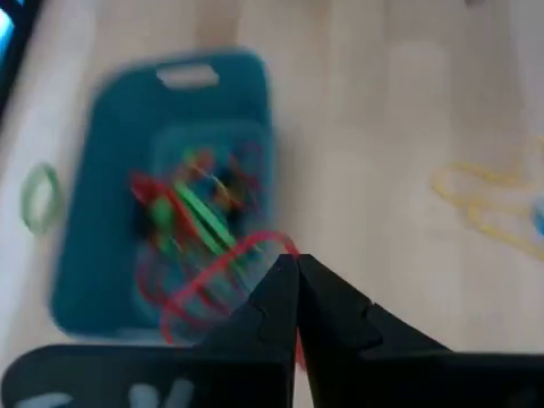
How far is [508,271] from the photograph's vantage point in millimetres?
246

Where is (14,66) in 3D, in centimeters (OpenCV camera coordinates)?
(-32.4, -17.3, 44.0)

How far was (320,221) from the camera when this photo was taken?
0.944 feet

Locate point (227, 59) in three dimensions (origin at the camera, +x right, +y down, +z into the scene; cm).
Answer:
(-3.3, -10.6, 26.8)

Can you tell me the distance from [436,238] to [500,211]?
0.045 metres

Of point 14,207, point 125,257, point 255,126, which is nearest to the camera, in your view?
point 125,257

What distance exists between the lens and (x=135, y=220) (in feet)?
1.015

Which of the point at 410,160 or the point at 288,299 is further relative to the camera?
the point at 410,160

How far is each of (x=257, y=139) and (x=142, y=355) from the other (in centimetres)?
29.4

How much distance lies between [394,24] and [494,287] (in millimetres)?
231

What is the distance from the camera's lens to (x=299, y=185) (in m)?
0.302

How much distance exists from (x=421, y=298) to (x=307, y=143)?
0.148m

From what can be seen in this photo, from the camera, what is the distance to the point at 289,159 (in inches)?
12.27

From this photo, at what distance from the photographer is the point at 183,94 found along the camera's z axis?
307 mm

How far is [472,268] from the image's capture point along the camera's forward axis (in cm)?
25.2

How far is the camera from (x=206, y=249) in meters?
0.289

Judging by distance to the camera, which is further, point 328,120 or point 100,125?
point 328,120

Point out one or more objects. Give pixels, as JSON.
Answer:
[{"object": "red rubber band", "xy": [223, 278]}]
